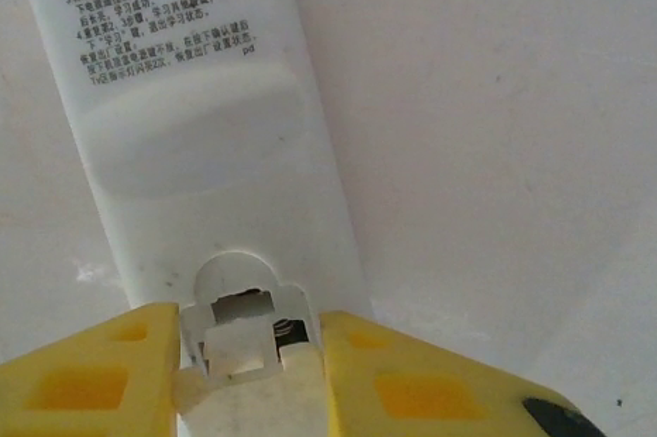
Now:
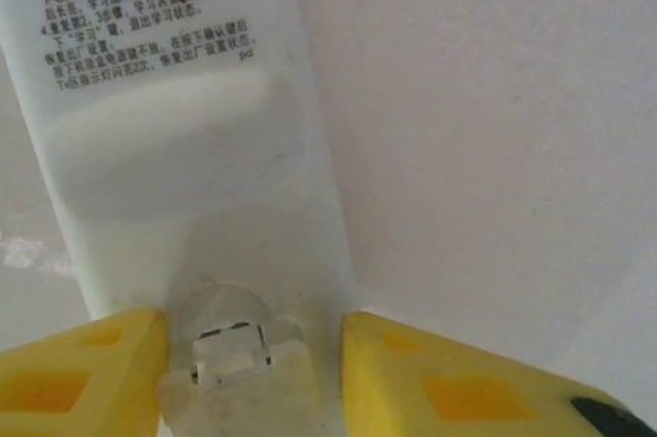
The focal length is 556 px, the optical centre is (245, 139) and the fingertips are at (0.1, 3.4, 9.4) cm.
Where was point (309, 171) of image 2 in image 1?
[309, 151]
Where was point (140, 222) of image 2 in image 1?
[162, 197]
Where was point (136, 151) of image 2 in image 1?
[157, 135]
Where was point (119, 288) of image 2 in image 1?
[145, 256]
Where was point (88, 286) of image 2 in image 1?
[120, 254]
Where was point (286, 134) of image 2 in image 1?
[286, 118]
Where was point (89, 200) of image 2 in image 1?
[119, 179]
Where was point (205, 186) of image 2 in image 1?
[217, 165]
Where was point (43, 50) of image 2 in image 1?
[78, 51]
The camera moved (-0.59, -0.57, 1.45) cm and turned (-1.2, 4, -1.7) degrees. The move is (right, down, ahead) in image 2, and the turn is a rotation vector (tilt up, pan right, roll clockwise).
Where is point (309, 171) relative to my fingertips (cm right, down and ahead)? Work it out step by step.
In image 1: (309, 151)
Lens distortion: small
Corrected for the turn = (309, 151) rotated by (1.2, -4, 1.7) degrees = (270, 141)
Parallax in x = 270 - 309 = -39 px
Pixels from centre = 270 - 245 = 25 px
Depth = (focal length · move right - pixels from centre · move ahead) / parallax = (556 · (-0.59) - 25 · 1.45) / (-39) = (-328.04 - 36.25) / (-39) = -364.29 / (-39) = 9.3 cm
Right of the camera = (x - centre x) · depth / focal length = (309 - 245) · 9.3 / 556 = 1.1 cm
Down from the camera = (y - centre y) · depth / focal length = (171 - 139) · 9.3 / 556 = 0.5 cm
Offset = (right, down, depth) - fingertips = (1.1, 0.5, 9.3) - (0.1, 3.4, 9.4) = (1.0, -2.9, -0.1) cm
If I closed now, would that point be between the fingertips? no
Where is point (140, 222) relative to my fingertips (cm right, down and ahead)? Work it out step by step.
In image 1: (162, 197)
Lens distortion: small
Corrected for the turn = (162, 197) rotated by (1.2, -4, 1.7) degrees = (120, 183)
Parallax in y = 183 - 222 = -39 px
Pixels from centre = 183 - 139 = 44 px
Depth = (focal length · move down - pixels from centre · move ahead) / parallax = (556 · (-0.57) - 44 · 1.45) / (-39) = (-316.92 - 63.8) / (-39) = -380.72 / (-39) = 9.8 cm
Right of the camera = (x - centre x) · depth / focal length = (140 - 245) · 9.8 / 556 = -1.9 cm
Down from the camera = (y - centre y) · depth / focal length = (222 - 139) · 9.8 / 556 = 1.5 cm
Offset = (right, down, depth) - fingertips = (-1.9, 1.5, 9.8) - (0.1, 3.4, 9.4) = (-2.0, -1.9, 0.4) cm
If I closed now, would that point be between the fingertips? maybe
